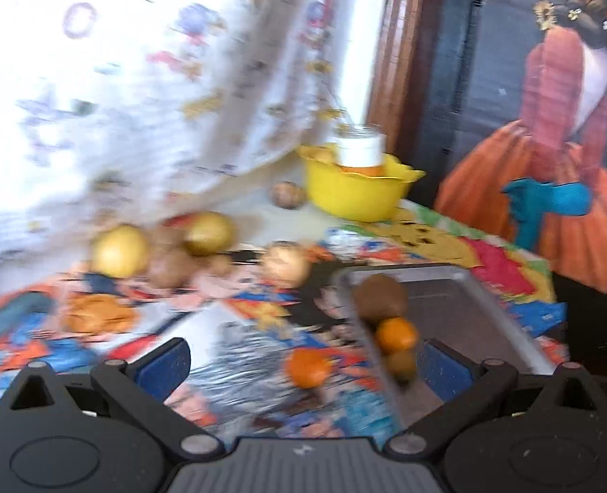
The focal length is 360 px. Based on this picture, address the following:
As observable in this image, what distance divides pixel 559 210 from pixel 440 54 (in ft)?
1.657

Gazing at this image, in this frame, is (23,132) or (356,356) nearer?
(23,132)

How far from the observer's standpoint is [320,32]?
1.693 feet

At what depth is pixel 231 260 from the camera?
0.397m

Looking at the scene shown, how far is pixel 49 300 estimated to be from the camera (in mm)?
282

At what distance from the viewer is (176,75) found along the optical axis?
30.0 cm

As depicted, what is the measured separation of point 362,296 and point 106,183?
27.2 centimetres

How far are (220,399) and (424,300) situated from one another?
272 mm

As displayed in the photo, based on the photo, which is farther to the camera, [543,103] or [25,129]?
[543,103]

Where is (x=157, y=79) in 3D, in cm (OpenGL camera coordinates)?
(-13.5, 15.6, -28.3)

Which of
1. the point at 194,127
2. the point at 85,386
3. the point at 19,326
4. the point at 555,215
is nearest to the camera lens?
the point at 85,386

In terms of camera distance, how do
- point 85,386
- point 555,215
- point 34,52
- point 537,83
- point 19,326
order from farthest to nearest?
point 555,215 > point 537,83 > point 19,326 > point 34,52 > point 85,386

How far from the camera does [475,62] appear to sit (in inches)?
28.64

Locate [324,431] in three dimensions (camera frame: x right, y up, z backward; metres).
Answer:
(0.015, -0.131, -0.228)

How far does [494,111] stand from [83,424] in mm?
946

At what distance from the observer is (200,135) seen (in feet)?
1.212

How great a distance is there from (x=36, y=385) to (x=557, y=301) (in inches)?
43.24

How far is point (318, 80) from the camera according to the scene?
57.3 cm

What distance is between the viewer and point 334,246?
0.512m

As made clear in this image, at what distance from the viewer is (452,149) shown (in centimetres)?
84.0

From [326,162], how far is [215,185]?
0.203 metres

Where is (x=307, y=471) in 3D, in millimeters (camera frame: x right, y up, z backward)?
(1, -38, -51)

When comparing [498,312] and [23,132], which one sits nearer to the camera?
[23,132]
